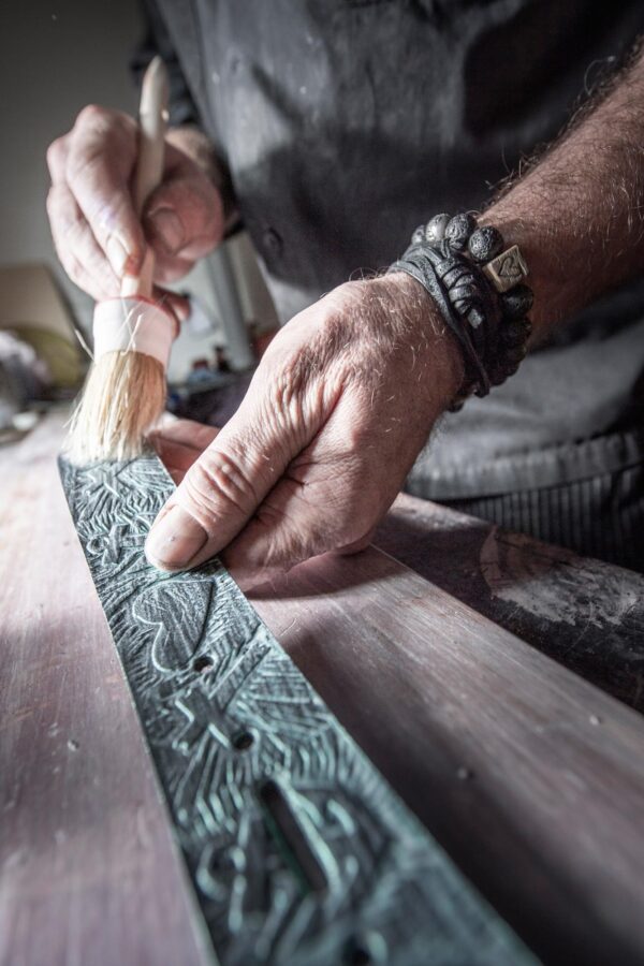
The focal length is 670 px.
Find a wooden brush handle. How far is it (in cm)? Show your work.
Pixel: (149, 160)
Endpoints: (138, 293), (158, 57)
Apparent size = sqrt((158 - 138)^2 + (293 - 57)^2) = 237 px
Physical size ≈ 14.9 cm
Depth = focal length * physical size / apparent size = 670 * 14.9 / 237 = 42.1 cm
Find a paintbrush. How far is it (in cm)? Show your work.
Pixel: (131, 321)
Endpoints: (112, 456), (163, 63)
Apparent size = sqrt((163 - 112)^2 + (456 - 63)^2) = 396 px
Physical size ≈ 20.5 cm
Depth = focal length * physical size / apparent size = 670 * 20.5 / 396 = 34.7 cm
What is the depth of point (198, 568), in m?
0.25
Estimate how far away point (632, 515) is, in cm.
40.2
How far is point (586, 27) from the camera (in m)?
0.35
